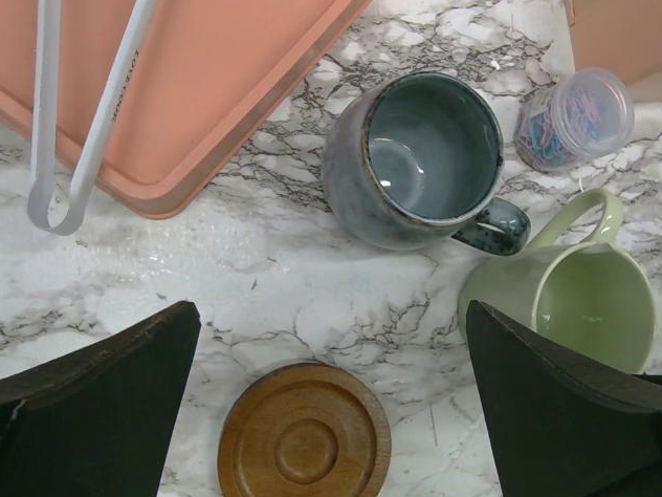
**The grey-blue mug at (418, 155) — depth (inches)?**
approx. 12.1 inches

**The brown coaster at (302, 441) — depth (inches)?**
approx. 11.2 inches

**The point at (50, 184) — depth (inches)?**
approx. 9.1 inches

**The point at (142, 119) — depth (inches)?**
approx. 10.5 inches

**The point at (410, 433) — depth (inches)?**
approx. 12.1 inches

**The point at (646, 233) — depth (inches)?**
approx. 14.2 inches

